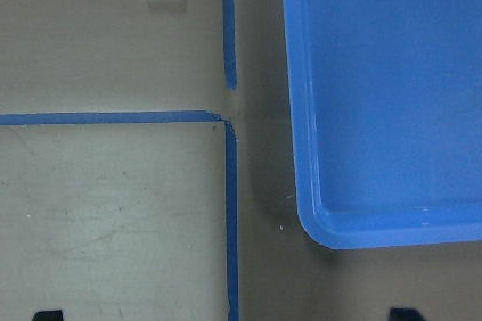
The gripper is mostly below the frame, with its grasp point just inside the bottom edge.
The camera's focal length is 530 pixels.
Q: Tell me the distance from the viewpoint to the blue tray seen at column 418, row 18. Give it in millimeters. Digits only.
A: 457
Q: Which direction and how far sideways to align the fingertips with the blue tray seen at column 418, row 18, in millimeters? Digits only. Use signs: + is right.
A: +185
